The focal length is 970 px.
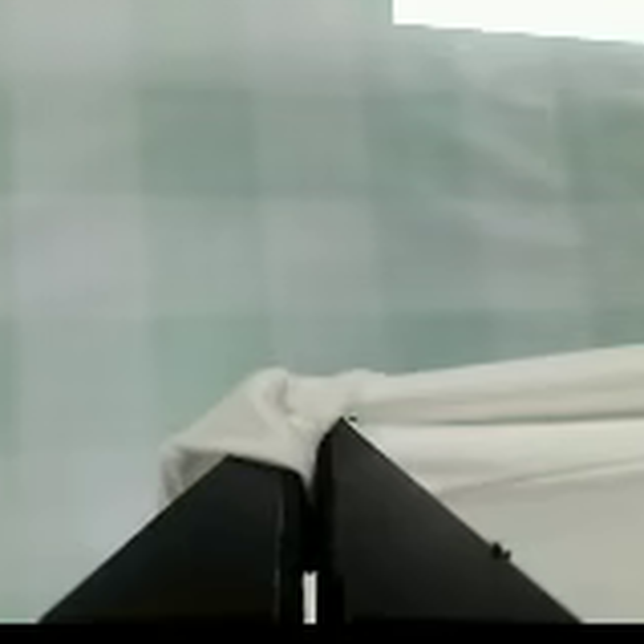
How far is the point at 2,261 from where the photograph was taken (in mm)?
290

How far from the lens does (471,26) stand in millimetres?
355

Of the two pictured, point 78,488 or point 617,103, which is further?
point 617,103

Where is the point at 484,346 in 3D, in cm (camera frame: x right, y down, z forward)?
(5.4, 0.8, 32.5)

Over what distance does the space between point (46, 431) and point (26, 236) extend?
0.059 metres

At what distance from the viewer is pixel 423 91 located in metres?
0.340

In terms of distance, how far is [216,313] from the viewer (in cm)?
30.5

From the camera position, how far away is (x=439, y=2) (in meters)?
0.353

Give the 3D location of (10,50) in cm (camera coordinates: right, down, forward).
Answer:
(-9.9, -8.6, 30.7)

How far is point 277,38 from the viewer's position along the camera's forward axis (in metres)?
0.333

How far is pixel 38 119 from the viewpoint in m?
0.304

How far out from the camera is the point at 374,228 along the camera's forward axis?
32.3 centimetres

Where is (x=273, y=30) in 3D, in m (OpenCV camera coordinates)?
(-0.017, -0.101, 0.334)

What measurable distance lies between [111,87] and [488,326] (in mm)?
148

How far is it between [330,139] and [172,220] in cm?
6.2

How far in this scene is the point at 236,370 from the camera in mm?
301

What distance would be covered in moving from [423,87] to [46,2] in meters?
0.130

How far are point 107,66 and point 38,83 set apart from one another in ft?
0.074
